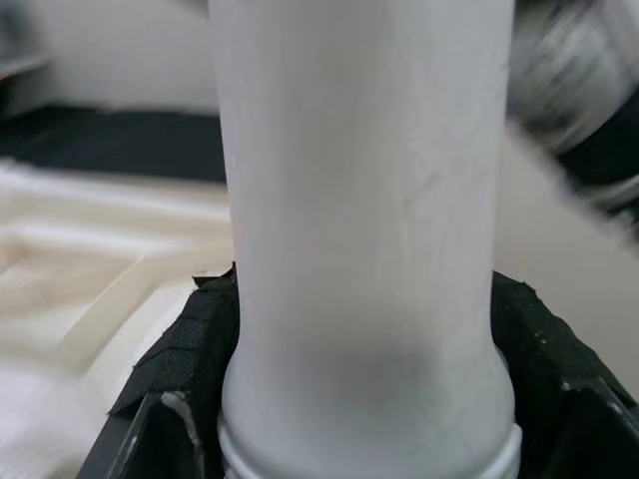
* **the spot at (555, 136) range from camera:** 202 mm.
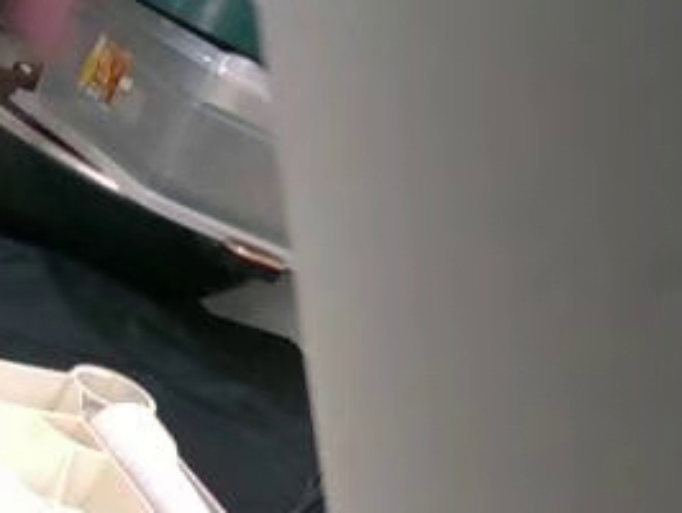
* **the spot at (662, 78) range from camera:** 45 mm.
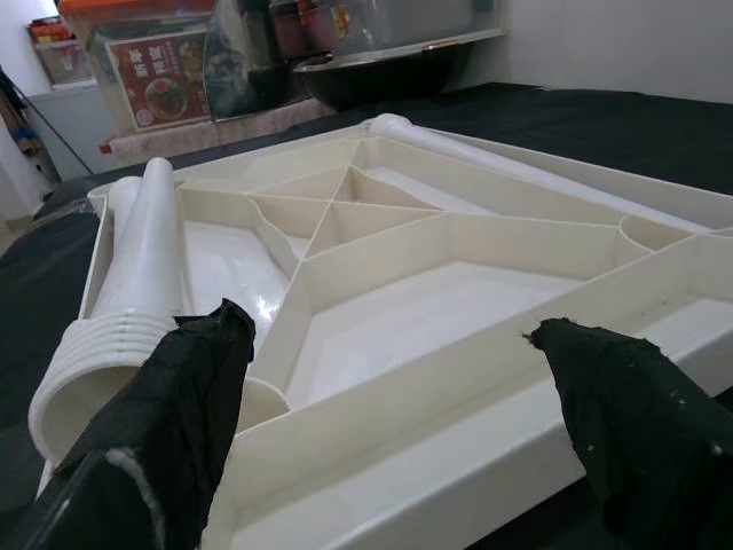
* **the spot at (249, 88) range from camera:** 1104 mm.
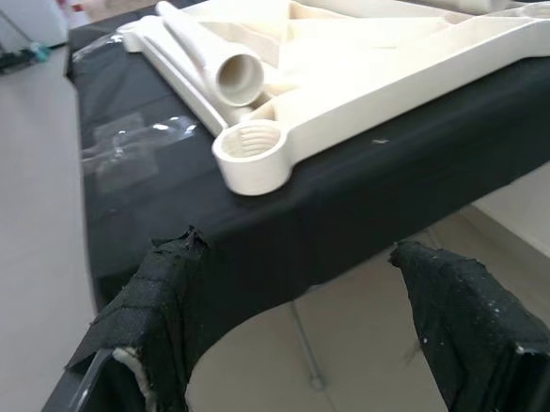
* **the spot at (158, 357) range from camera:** 68 mm.
